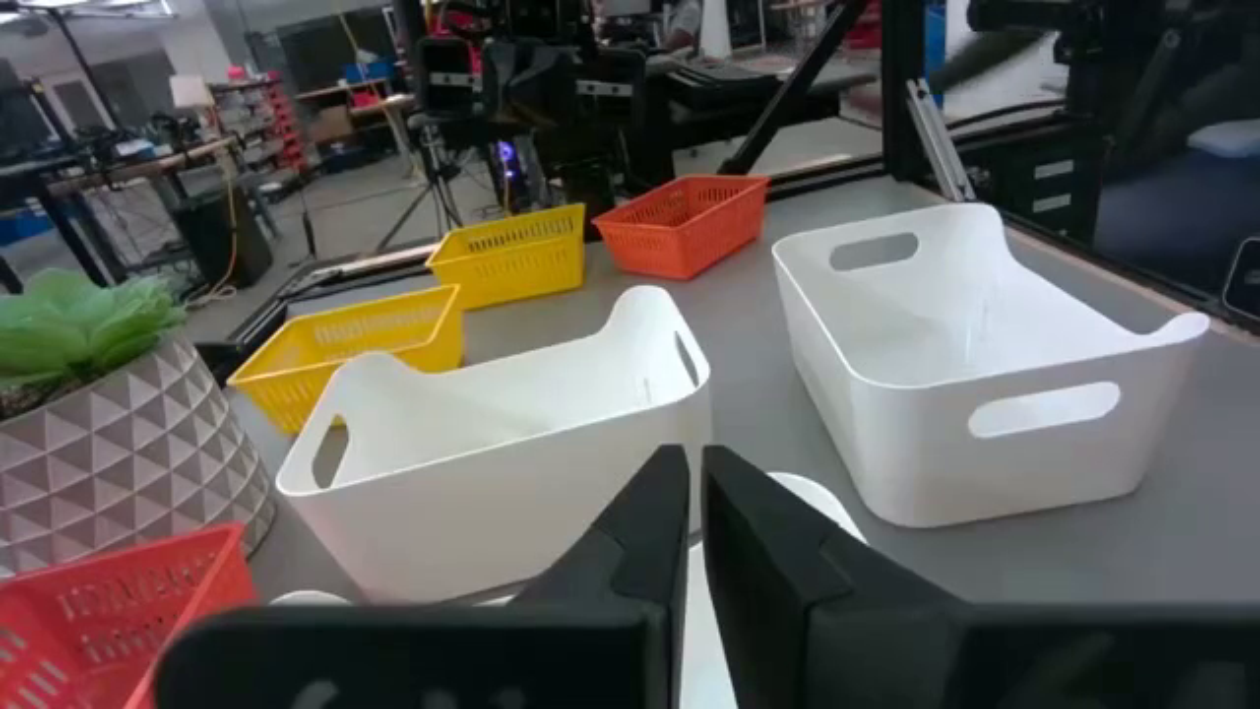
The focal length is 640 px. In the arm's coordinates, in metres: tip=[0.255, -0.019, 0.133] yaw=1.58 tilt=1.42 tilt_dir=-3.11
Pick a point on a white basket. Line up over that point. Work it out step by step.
White basket: at (995, 396)
Spot straight below the gripper: below the image
Error right in the image ≈ 0.119 m
Error up in the image ≈ 0.130 m
Image right, in the arm's axes = (cos(yaw), sin(yaw)) = (cos(1.58), sin(1.58)) = (-0.009, 1.000)
Image up, in the arm's axes = (-sin(yaw), cos(yaw)) = (-1.000, -0.009)
Move = error right × image right + error up × image up = 0.119 × (-0.009, 1.000) + 0.130 × (-1.000, -0.009) = (-0.131, 0.118) m
Goal = tip + move = (0.255, -0.019) + (-0.131, 0.118) = (0.124, 0.099) m
Distance to move = √((-0.131)² + 0.118²) = 0.176 m
Already lined up (within 0.02 m)? 0.176 ≥ 0.02, so no
